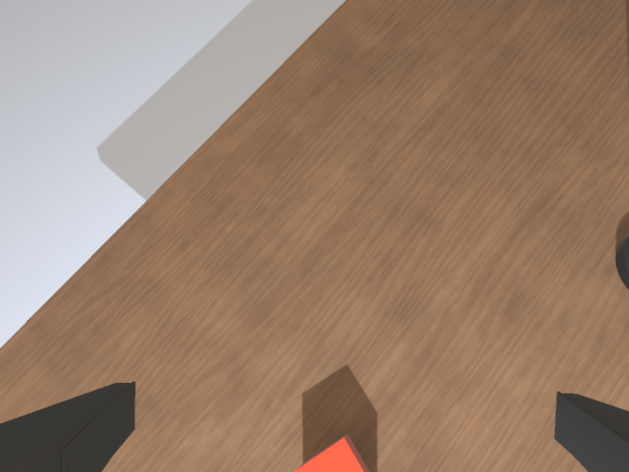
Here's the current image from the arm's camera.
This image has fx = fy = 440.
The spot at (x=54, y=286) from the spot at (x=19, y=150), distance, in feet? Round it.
2 ft
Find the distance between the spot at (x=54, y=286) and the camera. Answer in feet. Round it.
5 ft
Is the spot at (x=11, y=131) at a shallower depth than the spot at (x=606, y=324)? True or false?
False
